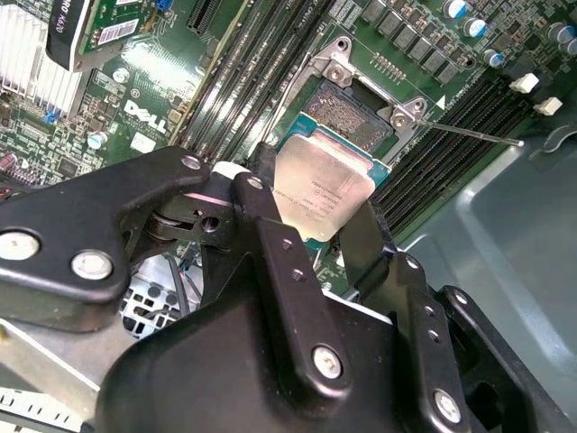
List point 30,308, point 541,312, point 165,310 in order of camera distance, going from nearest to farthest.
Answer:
point 30,308 → point 541,312 → point 165,310

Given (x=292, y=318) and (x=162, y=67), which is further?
(x=162, y=67)

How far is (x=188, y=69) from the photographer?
0.648ft

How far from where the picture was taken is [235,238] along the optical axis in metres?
0.099

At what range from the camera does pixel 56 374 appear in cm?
5.6

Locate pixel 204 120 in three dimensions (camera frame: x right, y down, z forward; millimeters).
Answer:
(-49, -55, 210)

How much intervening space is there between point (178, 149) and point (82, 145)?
0.508 feet

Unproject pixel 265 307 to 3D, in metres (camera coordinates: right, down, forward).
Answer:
(-0.004, 0.019, 0.073)

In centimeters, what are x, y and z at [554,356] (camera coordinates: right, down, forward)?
(10.8, 5.8, 14.3)

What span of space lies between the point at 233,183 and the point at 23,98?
182 millimetres

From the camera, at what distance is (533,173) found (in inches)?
7.84

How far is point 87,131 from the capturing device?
219 mm

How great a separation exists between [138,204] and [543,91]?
0.666ft

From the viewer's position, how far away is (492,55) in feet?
0.593

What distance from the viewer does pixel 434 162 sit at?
220 millimetres

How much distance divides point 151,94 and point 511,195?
0.216 meters

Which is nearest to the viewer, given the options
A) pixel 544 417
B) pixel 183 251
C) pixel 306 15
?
pixel 544 417

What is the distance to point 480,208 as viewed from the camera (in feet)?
0.717

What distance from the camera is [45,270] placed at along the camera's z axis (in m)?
0.055

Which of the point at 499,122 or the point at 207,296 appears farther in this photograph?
the point at 499,122

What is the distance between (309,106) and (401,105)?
0.171ft

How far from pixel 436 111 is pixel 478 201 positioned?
0.064 m

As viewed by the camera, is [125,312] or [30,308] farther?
[125,312]
